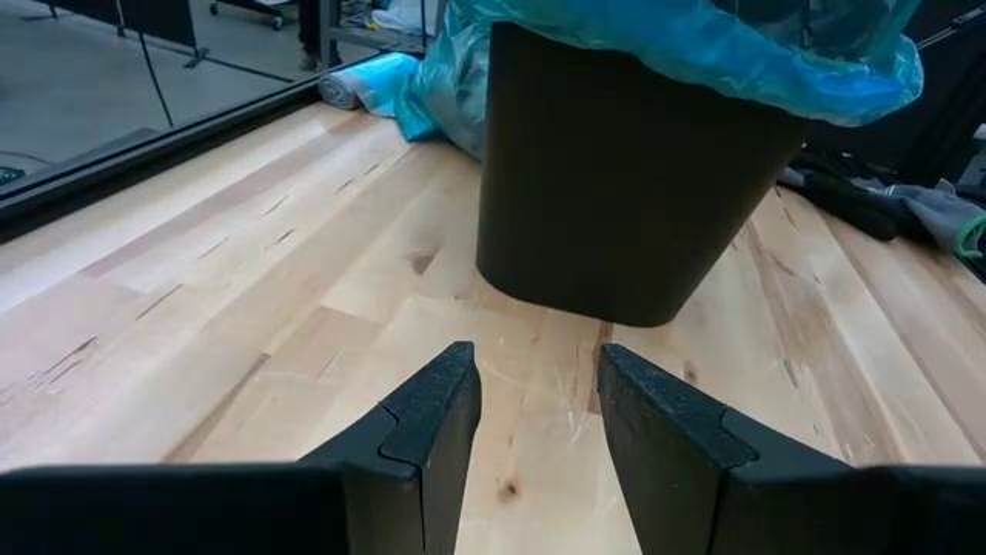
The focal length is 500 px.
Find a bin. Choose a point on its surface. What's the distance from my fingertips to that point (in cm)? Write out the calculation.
Where the fingertips would meet: pixel (543, 369), depth ≈ 11.0 cm
Bin: pixel (635, 162), depth ≈ 25.8 cm
Ahead = object depth - fingertip depth = 25.8 - 11.0 = 14.8 cm
Right of the fingertips ≈ 6.2 cm
Down from the fingertips ≈ -8.1 cm
Straight-line distance = √(ahead² + right² + down²) = √(14.8² + 6.2² + (-8.1)²) = 18.0 cm
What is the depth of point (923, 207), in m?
0.52
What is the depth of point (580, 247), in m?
0.30
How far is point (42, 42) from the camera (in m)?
2.41
